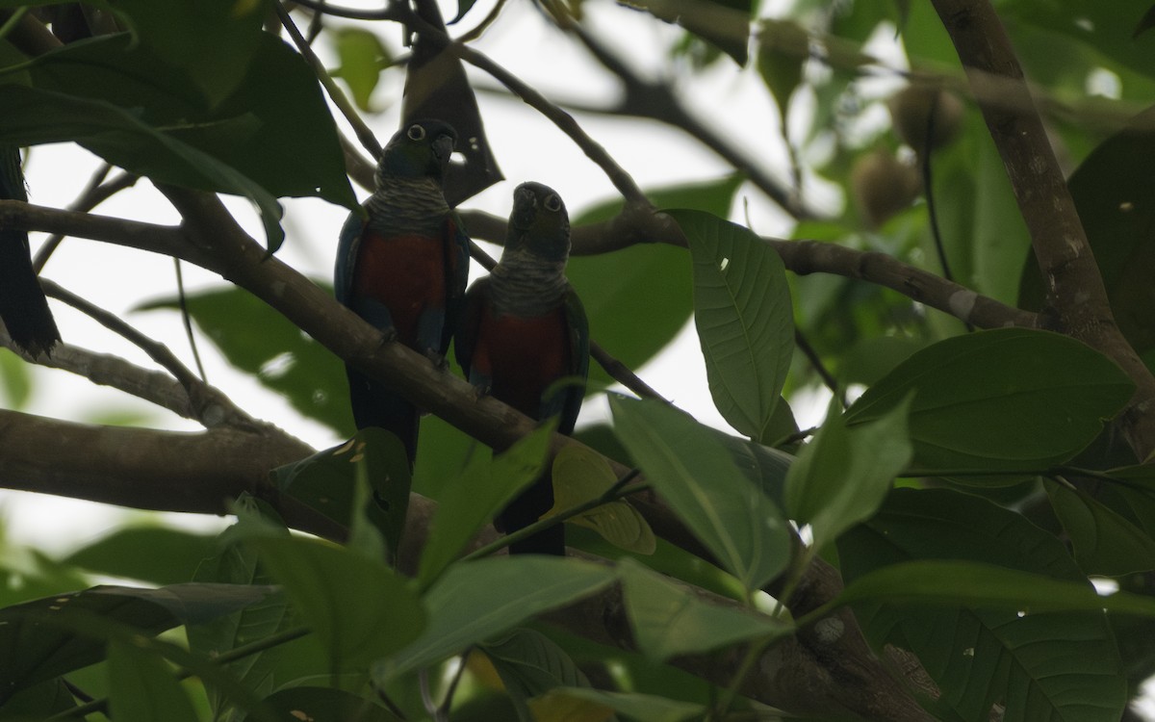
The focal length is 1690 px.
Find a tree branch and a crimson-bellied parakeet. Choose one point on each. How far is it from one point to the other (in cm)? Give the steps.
Tree branch: pixel (793, 260), depth ≈ 99.4 cm
Crimson-bellied parakeet: pixel (529, 339), depth ≈ 122.0 cm
Offset across the image ≈ 16.8 cm
Depth offset = 122.0 − 99.4 = 22.6 cm
Straight-line distance = √(offset across the image² + depth offset²) = √(16.8² + 22.6²) = 28.2 cm
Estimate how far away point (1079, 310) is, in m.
0.898
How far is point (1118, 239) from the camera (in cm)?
101.3
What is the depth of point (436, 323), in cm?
124.3
